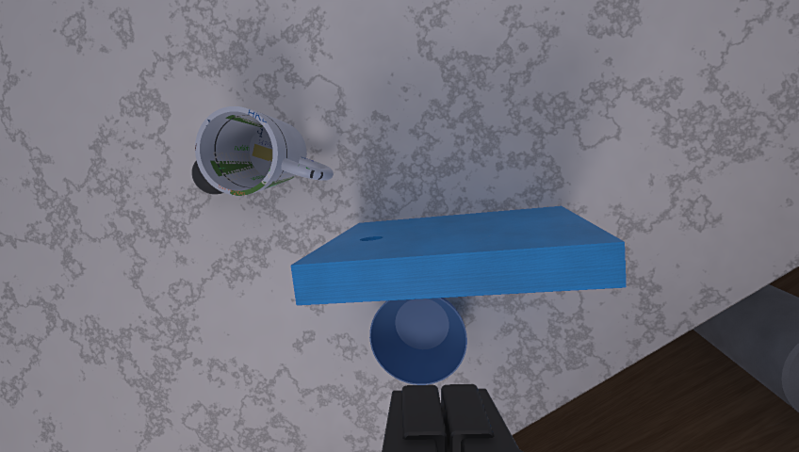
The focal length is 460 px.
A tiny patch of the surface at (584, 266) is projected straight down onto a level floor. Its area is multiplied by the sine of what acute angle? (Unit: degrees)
90°
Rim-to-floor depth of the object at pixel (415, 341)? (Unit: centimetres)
3.7 cm
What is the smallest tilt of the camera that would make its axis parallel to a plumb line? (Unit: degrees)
12°
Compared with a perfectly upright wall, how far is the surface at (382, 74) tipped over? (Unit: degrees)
90°
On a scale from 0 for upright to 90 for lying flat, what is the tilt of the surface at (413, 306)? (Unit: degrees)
90°
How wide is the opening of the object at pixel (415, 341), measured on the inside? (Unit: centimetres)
8.5 cm
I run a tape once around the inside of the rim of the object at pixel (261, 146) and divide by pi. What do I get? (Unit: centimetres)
6.2 cm
